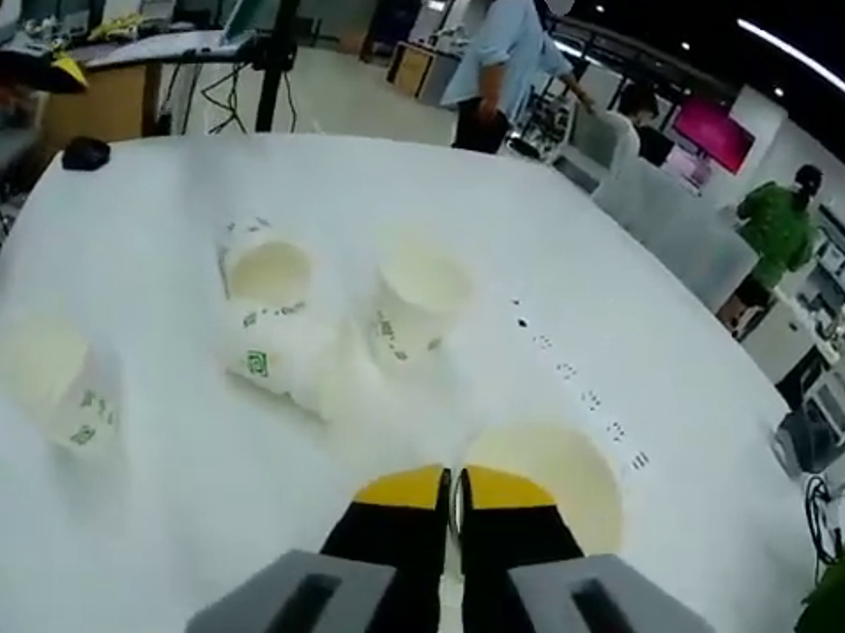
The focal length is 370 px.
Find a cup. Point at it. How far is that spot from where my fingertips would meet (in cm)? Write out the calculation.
Where the fingertips would meet: at (481, 440), depth ~ 12.8 cm
Cup: at (423, 296), depth ~ 26.3 cm
Ahead = object depth - fingertip depth = 26.3 - 12.8 = 13.5 cm
Right of the fingertips ~ -3.1 cm
Down from the fingertips ~ -5.0 cm
Distance = sqrt(ahead**2 + right**2 + down**2) = sqrt(13.5**2 + (-3.1)**2 + (-5.0)**2) = 14.7 cm
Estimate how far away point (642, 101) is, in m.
1.740
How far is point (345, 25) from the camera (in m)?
4.853
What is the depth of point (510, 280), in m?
0.484
